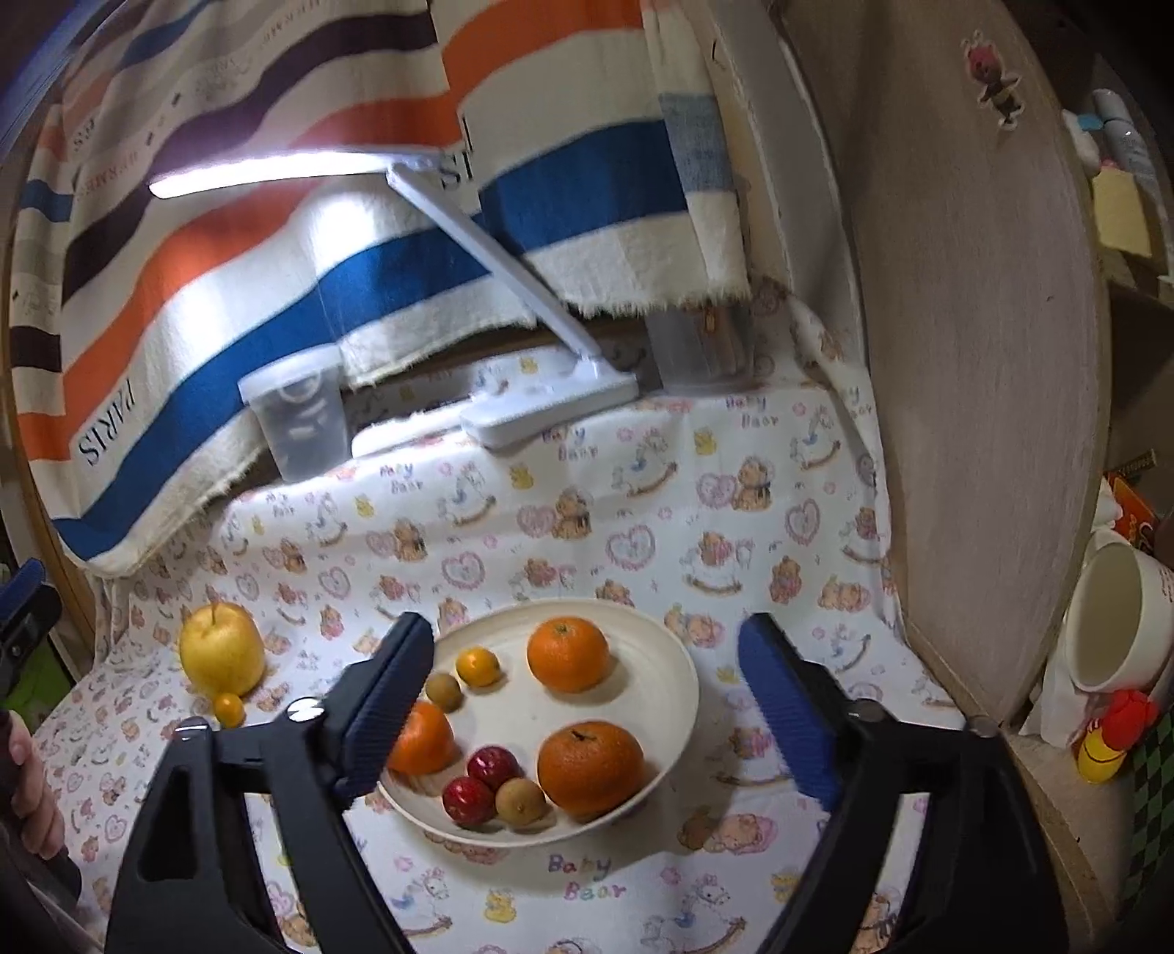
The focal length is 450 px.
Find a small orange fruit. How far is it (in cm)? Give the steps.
Position in the image: (569, 657)
Edge pixels: (527, 654), (609, 654)
Size in pixels = 609 - 527 = 82 px
True size: about 5.0 cm
Distance = focal length * true size / size in pixels = 450 * 5.0 / 82 = 27.4 cm
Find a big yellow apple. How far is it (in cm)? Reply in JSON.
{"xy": [221, 650], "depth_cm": 26.2}
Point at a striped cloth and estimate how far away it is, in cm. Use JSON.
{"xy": [572, 117], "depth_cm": 19.9}
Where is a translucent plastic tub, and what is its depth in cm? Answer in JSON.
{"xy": [295, 398], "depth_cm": 31.6}
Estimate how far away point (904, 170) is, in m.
0.156
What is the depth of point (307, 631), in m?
0.365
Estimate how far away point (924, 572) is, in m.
0.236
